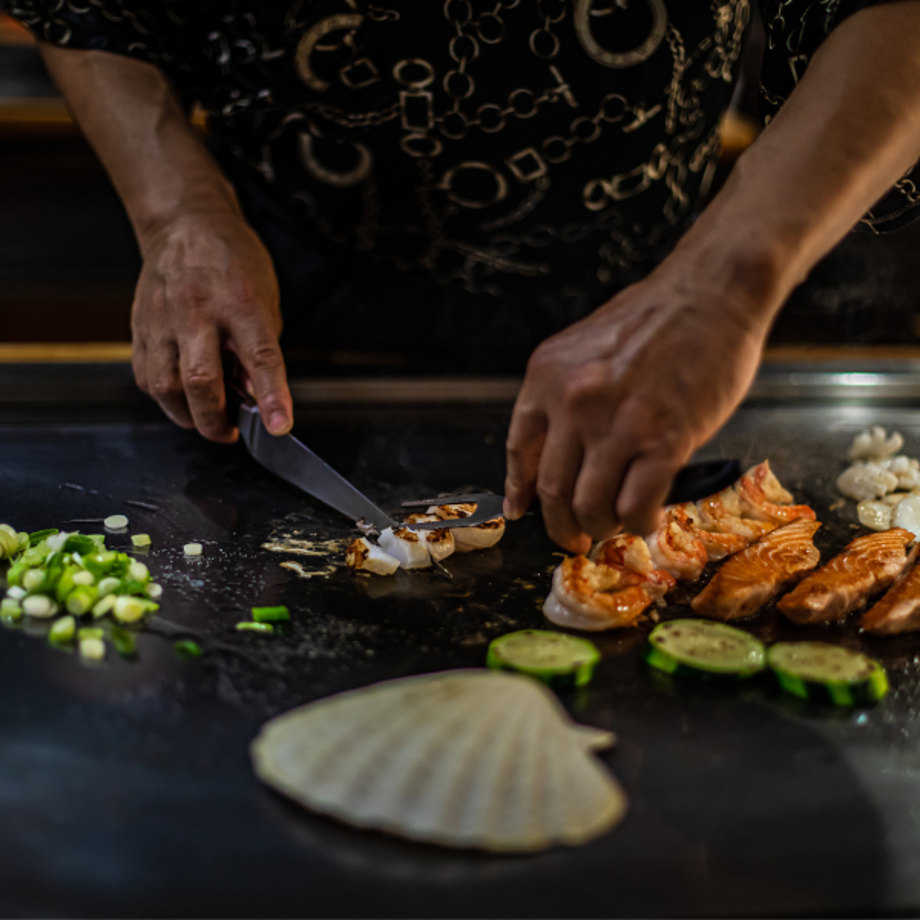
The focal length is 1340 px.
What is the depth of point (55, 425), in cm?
74.9
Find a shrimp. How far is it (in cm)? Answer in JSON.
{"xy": [594, 595], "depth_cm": 58.1}
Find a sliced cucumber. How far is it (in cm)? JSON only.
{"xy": [704, 649], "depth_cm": 55.7}
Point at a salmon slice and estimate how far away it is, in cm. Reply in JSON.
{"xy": [848, 578], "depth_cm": 60.4}
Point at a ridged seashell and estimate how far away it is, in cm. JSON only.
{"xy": [448, 762], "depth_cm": 48.7}
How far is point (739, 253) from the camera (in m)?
0.514
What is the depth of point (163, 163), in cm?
72.1
